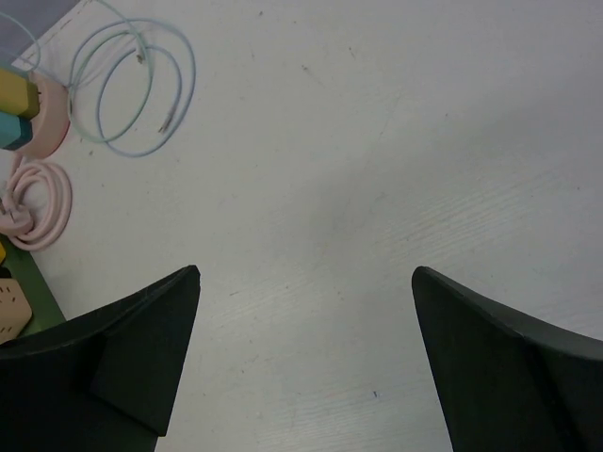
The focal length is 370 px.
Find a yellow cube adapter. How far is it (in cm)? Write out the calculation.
Pixel: (20, 101)
Edge pixels: (19, 75), (19, 116)
Apparent size = 116 − 75 = 41 px
Real size ≈ 4.5 cm
Distance from the camera = focal length × real size ÷ apparent size = 370 × 4.5 ÷ 41 = 40.6 cm
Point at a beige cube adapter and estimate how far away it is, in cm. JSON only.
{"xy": [15, 311], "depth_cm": 36.5}
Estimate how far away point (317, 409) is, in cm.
28.2
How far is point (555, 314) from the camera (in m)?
0.228
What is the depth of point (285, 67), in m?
0.328
